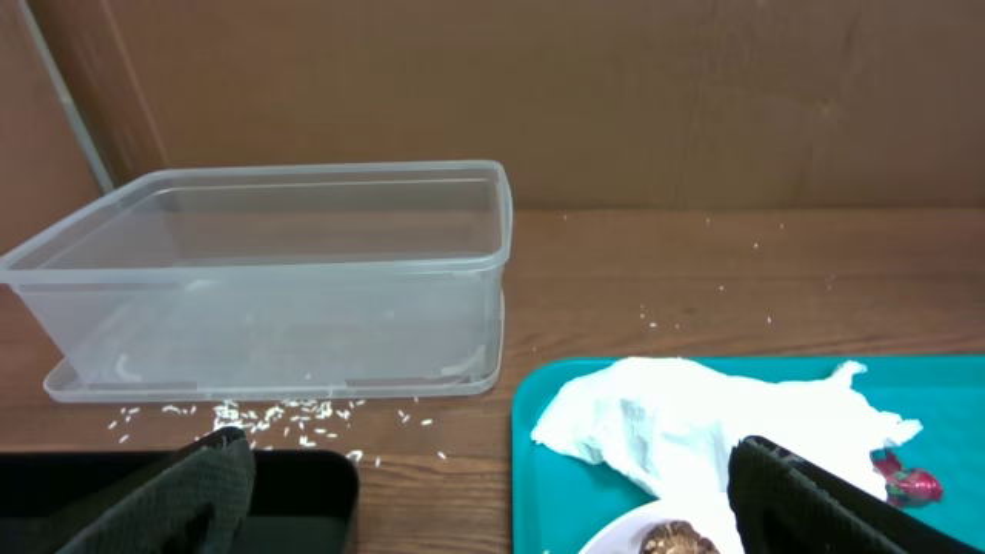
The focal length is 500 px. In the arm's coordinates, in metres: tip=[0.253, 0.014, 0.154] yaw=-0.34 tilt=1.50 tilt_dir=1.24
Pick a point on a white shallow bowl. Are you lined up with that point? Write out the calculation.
White shallow bowl: at (705, 513)
Going straight down, the gripper lands: below the picture
Offset right in the picture ≈ 0.100 m
Offset up in the picture ≈ 0.085 m
Picture right, in the arm's axes = (cos(yaw), sin(yaw)) = (cos(-0.34), sin(-0.34)) = (0.943, -0.333)
Picture up, in the arm's axes = (-sin(yaw), cos(yaw)) = (0.333, 0.943)
Move = offset right × picture right + offset up × picture up = 0.100 × (0.943, -0.333) + 0.085 × (0.333, 0.943) = (0.123, 0.047) m
Goal = tip + move = (0.253, 0.014) + (0.123, 0.047) = (0.376, 0.061) m
Length of the move = √(0.123² + 0.047²) = 0.132 m
Lined up (within 0.02 m)? 0.132 ≥ 0.02, so no
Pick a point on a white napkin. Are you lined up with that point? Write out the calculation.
White napkin: at (654, 416)
Going straight down, the gripper lands: below the picture
Offset right in the picture ≈ 0.084 m
Offset up in the picture ≈ 0.126 m
Picture right, in the arm's axes = (cos(yaw), sin(yaw)) = (cos(-0.34), sin(-0.34)) = (0.943, -0.333)
Picture up, in the arm's axes = (-sin(yaw), cos(yaw)) = (0.333, 0.943)
Move = offset right × picture right + offset up × picture up = 0.084 × (0.943, -0.333) + 0.126 × (0.333, 0.943) = (0.121, 0.091) m
Goal = tip + move = (0.253, 0.014) + (0.121, 0.091) = (0.374, 0.105) m
Length of the move = √(0.121² + 0.091²) = 0.151 m
Lined up (within 0.02 m)? 0.151 ≥ 0.02, so no
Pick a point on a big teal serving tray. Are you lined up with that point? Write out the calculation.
Big teal serving tray: at (573, 494)
Going straight down, the gripper lands: below the picture
Offset right in the picture ≈ 0.041 m
Offset up in the picture ≈ 0.108 m
Picture right, in the arm's axes = (cos(yaw), sin(yaw)) = (cos(-0.34), sin(-0.34)) = (0.943, -0.333)
Picture up, in the arm's axes = (-sin(yaw), cos(yaw)) = (0.333, 0.943)
Move = offset right × picture right + offset up × picture up = 0.041 × (0.943, -0.333) + 0.108 × (0.333, 0.943) = (0.075, 0.088) m
Goal = tip + move = (0.253, 0.014) + (0.075, 0.088) = (0.328, 0.102) m
Length of the move = √(0.075² + 0.088²) = 0.116 m
Lined up (within 0.02 m)? 0.116 ≥ 0.02, so no
